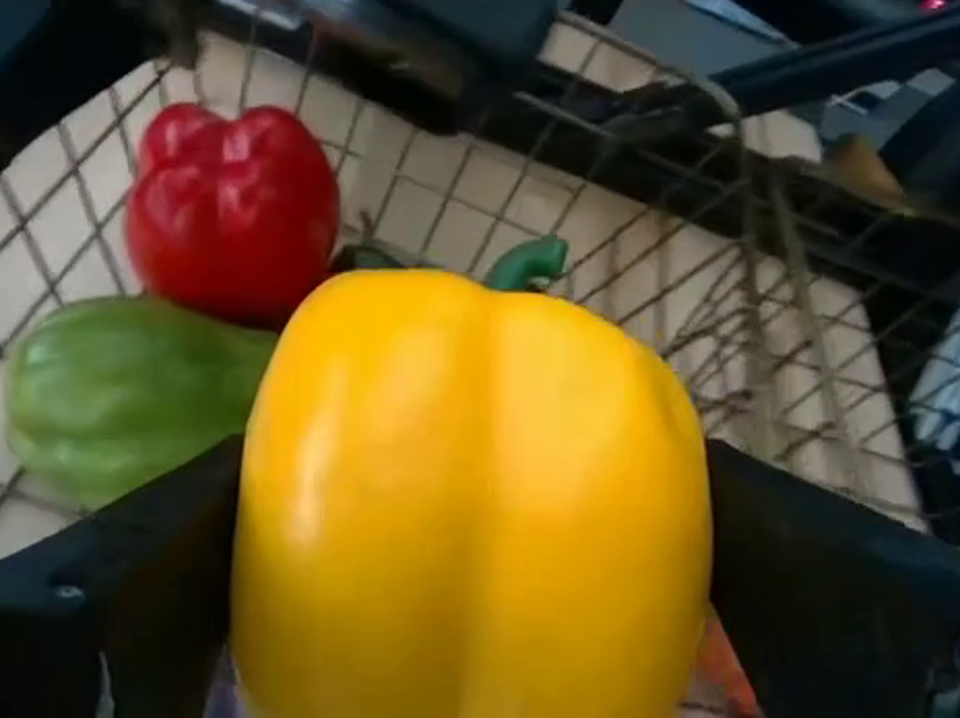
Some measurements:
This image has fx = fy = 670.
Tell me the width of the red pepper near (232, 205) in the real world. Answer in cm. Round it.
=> That'd be about 7 centimeters.
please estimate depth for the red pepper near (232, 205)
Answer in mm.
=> Its depth is about 211 millimeters.
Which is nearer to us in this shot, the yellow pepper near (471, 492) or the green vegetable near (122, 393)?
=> Going with the yellow pepper.
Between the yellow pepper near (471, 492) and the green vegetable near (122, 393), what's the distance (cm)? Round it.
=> 13 centimeters or so.
